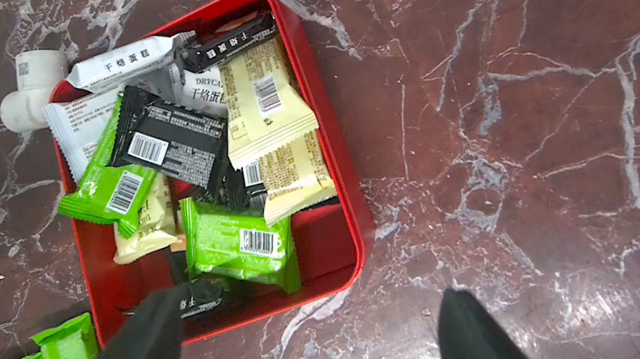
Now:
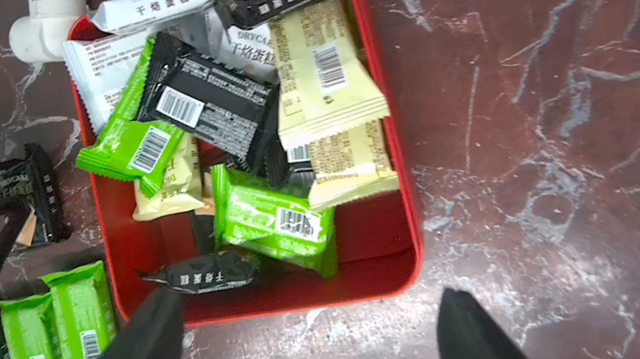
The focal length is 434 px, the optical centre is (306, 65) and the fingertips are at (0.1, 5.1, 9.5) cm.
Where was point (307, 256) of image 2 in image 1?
[270, 272]
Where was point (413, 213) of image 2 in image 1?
[353, 217]
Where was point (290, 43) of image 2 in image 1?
[236, 80]
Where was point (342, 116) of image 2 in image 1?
[280, 133]
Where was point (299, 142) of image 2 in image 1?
[246, 161]
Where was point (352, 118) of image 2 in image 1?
[288, 134]
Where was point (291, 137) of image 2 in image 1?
[239, 157]
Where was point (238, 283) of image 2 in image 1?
[209, 304]
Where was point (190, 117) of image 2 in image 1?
[157, 156]
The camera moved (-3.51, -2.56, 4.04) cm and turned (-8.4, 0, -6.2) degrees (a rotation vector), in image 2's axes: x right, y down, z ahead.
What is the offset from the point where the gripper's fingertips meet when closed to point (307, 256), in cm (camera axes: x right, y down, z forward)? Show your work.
Match in image 1: (270, 272)
Lens distortion: small
Without the rotation = (270, 272) rotated by (8.4, 0, 6.2) degrees = (254, 194)
Shift in y = 194 − 256 = -62 px
Pixels from centre = 194 − 65 = 129 px
Depth = (focal length × move down − pixels from centre × move ahead) ÷ shift = (434 × (-2.56) − 129 × 4.04) ÷ (-62) = (-1111.04 − 521.16) ÷ (-62) = -1632.2 ÷ (-62) = 26.3 cm
Right of the camera ≈ 0.0 cm
Down from the camera ≈ 10.8 cm
Offset = (right, down, depth) − fingertips = (0.0, 10.8, 26.3) − (0.1, 5.1, 9.5) = (-0.1, 5.7, 16.8) cm
Between the fingers? no
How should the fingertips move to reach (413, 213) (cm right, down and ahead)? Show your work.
Match in image 1: (353, 217)
Lens distortion: small
Without the rotation = (353, 217) rotated by (8.4, 0, 6.2) degrees = (338, 153)
Shift in x = 338 − 413 = -75 px
Pixels from centre = 338 − 306 = 32 px
Depth = (focal length × move right − pixels from centre × move ahead) ÷ shift = (434 × (-3.51) − 32 × 4.04) ÷ (-75) = (-1523.34 − 129.28) ÷ (-75) = -1652.62 ÷ (-75) = 22.0 cm
Right of the camera ≈ 5.4 cm
Down from the camera ≈ 7.0 cm
Offset = (right, down, depth) − fingertips = (5.4, 7.0, 22.0) − (0.1, 5.1, 9.5) = (5.3, 1.9, 12.5) cm
Between the fingers? no
